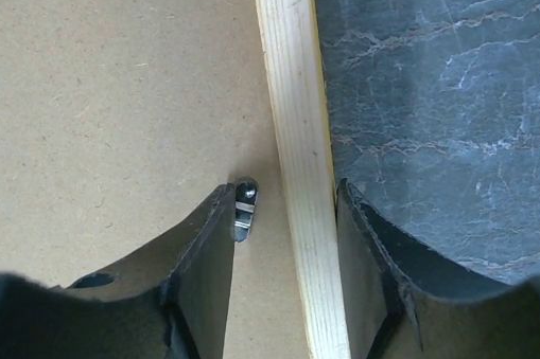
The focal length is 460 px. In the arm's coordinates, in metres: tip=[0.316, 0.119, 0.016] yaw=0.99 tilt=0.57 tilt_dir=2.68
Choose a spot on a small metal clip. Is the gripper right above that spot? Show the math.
Small metal clip: at (247, 187)
Where the gripper would land: (285, 192)
Gap right in the image ≈ -0.013 m
Gap up in the image ≈ 0.001 m
Image right, in the arm's axes = (cos(yaw), sin(yaw)) = (cos(0.99), sin(0.99)) = (0.549, 0.836)
Image up, in the arm's axes = (-sin(yaw), cos(yaw)) = (-0.836, 0.549)
Move = gap right · image right + gap up · image up = -0.013 · (0.549, 0.836) + 0.001 · (-0.836, 0.549) = (-0.008, -0.010) m
Target = tip + move = (0.316, 0.119) + (-0.008, -0.010) = (0.308, 0.109) m
Length of the move = √((-0.008)² + (-0.010)²) = 0.013 m
Lined up (within 0.02 m)? 0.013 < 0.02, so yes
